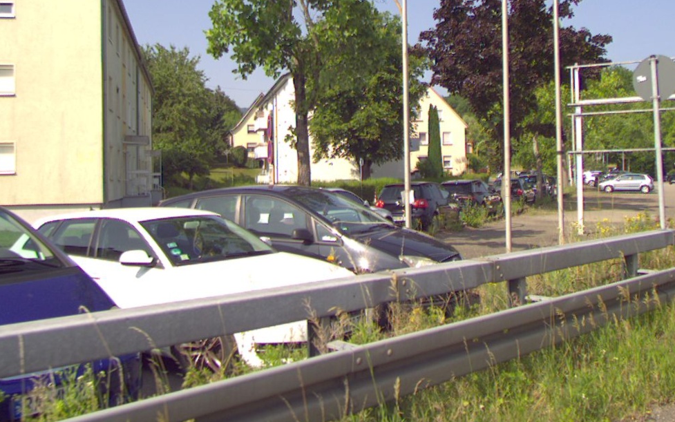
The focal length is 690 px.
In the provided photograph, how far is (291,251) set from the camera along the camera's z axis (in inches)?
266

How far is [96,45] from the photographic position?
22.9 metres

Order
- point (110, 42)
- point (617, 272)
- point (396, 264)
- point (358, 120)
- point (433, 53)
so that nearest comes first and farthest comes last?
point (617, 272)
point (396, 264)
point (110, 42)
point (433, 53)
point (358, 120)

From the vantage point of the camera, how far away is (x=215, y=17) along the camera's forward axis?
37.3ft

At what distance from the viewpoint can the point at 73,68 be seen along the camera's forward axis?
2279cm

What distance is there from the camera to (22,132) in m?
22.5

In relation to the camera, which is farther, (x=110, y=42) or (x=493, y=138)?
(x=493, y=138)

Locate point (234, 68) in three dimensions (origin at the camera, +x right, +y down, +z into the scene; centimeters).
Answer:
(-178, -237, 1161)

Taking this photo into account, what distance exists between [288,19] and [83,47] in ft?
41.7

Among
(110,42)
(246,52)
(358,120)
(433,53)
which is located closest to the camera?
(246,52)

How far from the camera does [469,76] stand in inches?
1040

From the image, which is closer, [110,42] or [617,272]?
[617,272]

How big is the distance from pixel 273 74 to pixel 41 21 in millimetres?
15185

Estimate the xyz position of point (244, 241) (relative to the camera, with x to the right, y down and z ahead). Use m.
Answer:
(-0.91, 0.28, 6.61)

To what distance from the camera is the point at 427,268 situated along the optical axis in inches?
292

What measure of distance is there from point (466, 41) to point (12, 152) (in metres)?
17.0

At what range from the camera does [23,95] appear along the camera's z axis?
22.5 m

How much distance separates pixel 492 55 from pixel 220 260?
21.7 metres

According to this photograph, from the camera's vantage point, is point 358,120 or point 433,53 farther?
point 358,120

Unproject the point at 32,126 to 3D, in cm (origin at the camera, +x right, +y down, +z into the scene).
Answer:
(-1047, -278, 2257)

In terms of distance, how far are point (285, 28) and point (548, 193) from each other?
2834 cm

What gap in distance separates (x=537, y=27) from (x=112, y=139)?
17.0m

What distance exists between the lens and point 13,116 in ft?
73.6
